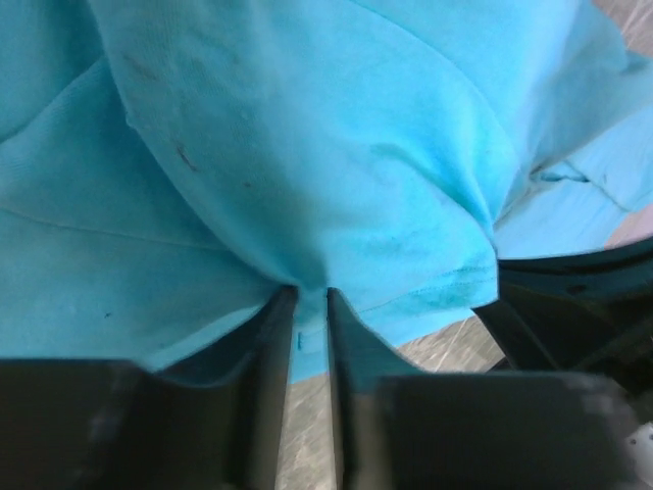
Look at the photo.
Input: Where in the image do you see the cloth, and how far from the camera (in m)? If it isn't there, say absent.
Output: (x=307, y=184), 0.120 meters
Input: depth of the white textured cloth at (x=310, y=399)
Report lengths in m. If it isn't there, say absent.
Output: absent
